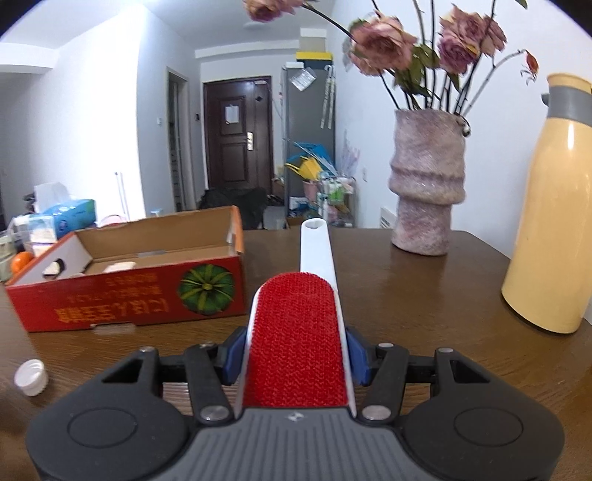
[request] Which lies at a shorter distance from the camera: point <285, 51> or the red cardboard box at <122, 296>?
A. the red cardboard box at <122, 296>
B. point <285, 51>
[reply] A.
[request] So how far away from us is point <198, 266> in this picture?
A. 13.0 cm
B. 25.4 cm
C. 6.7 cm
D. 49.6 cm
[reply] B.
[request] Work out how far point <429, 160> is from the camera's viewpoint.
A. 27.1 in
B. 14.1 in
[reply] B.
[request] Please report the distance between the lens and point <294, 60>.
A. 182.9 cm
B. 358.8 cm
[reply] B.
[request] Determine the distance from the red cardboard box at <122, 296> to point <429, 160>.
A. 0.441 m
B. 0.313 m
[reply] A.
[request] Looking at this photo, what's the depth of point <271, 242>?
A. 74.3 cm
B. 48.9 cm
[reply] B.
